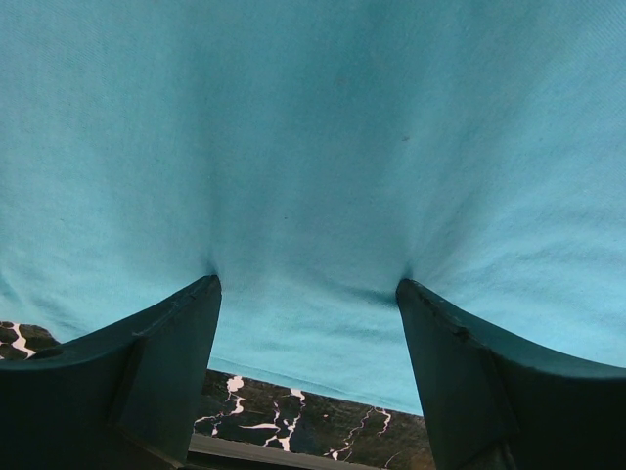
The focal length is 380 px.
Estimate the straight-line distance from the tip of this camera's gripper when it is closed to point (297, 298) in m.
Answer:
0.011

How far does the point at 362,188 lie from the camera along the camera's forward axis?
125 millimetres

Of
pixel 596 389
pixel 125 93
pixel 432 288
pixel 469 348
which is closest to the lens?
pixel 596 389

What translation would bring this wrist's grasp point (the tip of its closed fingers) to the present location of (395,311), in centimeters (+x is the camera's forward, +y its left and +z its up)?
(1.1, -3.6, -1.2)

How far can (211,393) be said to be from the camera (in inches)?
8.04

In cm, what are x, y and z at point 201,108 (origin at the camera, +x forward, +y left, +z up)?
(11.0, 3.3, 3.8)

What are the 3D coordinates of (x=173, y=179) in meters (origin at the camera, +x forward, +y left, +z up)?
(0.125, 0.046, 0.019)

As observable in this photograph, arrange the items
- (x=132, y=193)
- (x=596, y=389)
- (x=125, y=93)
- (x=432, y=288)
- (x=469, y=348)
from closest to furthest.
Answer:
(x=596, y=389) < (x=469, y=348) < (x=125, y=93) < (x=132, y=193) < (x=432, y=288)

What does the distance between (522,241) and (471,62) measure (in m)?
0.068

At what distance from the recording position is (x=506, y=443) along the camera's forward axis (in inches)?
2.77

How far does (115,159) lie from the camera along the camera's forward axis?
4.75 inches

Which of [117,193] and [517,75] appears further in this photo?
[117,193]

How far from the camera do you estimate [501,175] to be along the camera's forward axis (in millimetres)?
121

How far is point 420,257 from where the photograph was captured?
142 millimetres

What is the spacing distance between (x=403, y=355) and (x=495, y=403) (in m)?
0.108

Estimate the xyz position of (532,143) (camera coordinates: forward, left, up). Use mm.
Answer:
(114, -66, 29)

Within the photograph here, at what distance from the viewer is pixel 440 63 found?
0.101 m

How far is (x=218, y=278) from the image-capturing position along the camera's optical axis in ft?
0.469

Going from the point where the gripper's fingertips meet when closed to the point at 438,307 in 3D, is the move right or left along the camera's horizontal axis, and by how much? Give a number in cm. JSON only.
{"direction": "right", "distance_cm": 3.8}

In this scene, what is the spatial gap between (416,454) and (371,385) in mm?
90

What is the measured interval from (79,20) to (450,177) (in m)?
0.113

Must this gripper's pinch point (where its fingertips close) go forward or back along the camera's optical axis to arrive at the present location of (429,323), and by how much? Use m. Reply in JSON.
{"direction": "back", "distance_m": 0.035}

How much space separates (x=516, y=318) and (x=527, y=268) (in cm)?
2.9

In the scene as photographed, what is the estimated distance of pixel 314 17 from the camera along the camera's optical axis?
95mm

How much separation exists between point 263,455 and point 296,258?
175mm

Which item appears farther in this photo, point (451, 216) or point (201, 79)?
point (451, 216)

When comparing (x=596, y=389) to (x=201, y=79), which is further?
(x=201, y=79)
